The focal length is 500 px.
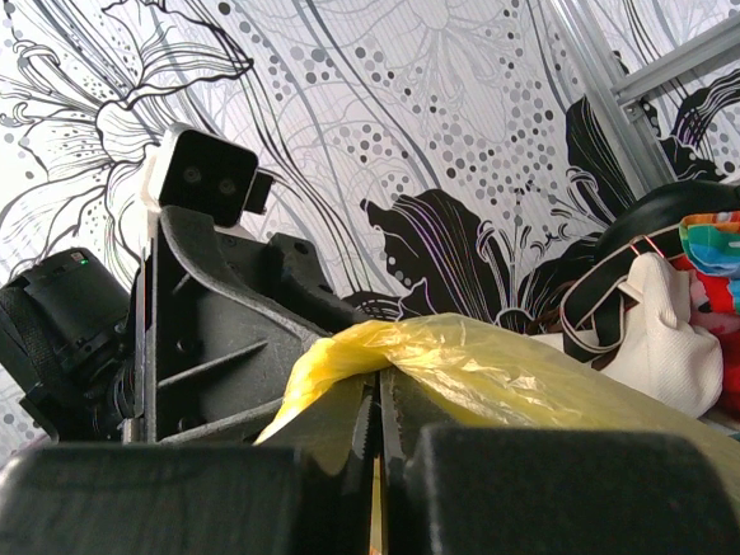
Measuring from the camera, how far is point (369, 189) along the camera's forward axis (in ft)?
2.27

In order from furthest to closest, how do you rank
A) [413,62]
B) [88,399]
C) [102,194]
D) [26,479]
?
[413,62] → [102,194] → [88,399] → [26,479]

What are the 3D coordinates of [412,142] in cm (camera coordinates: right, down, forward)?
(6.0, -18.9, 70.3)

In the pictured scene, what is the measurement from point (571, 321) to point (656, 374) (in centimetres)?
16.1

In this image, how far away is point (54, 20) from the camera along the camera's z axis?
0.61 metres

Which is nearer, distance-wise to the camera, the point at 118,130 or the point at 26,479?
the point at 26,479

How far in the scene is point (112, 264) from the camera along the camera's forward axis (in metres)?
0.62

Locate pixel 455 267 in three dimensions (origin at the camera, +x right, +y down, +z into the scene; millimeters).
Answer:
(125, -14, 720)

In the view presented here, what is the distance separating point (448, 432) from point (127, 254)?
66.8cm

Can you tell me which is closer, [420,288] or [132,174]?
[132,174]

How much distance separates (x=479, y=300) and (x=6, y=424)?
640 millimetres

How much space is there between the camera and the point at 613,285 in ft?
1.94

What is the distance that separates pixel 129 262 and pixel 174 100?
21.4 cm

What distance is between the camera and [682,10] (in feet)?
1.96

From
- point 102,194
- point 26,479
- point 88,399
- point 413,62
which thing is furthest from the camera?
point 413,62

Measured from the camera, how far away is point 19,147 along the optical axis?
60.0 cm

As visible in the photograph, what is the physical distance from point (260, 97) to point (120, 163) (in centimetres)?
19.6

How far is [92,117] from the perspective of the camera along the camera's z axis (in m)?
0.62

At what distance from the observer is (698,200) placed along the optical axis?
0.58 metres

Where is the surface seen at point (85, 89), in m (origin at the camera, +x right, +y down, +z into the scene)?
(-0.351, -0.232, 0.615)

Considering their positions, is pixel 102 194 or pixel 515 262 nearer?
pixel 102 194

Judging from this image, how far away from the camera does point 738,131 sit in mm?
617

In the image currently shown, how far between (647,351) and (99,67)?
715 millimetres
